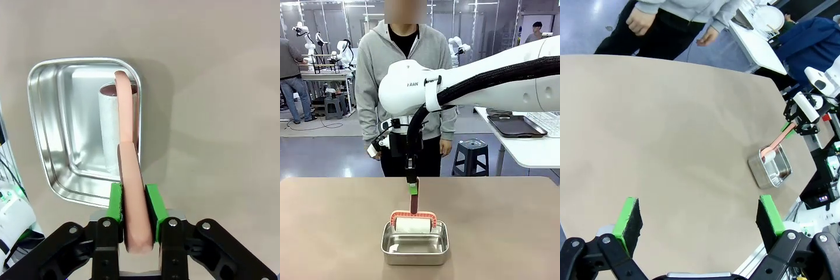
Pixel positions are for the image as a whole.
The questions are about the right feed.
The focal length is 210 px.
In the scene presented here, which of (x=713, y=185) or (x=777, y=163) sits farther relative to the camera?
(x=777, y=163)

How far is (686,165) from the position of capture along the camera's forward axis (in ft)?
1.565

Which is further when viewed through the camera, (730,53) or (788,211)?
(730,53)

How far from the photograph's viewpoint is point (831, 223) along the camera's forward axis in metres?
0.857

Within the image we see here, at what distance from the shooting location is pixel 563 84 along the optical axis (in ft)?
1.154

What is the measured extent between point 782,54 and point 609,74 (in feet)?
5.772

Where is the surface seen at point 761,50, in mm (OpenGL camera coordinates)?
(442, 641, -1382)

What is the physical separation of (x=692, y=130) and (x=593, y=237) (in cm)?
34.9

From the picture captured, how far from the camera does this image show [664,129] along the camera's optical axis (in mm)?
480

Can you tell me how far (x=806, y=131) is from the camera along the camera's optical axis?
1.833ft

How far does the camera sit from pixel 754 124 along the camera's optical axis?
78.1cm

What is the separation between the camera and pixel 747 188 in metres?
0.587

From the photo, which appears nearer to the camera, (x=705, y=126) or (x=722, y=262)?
(x=722, y=262)

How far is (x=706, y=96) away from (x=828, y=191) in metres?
2.527

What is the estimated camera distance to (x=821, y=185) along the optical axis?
6.043 feet

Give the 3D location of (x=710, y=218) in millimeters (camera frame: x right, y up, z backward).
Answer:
(23, -177, -455)

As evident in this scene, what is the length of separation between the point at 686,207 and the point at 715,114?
31.2cm
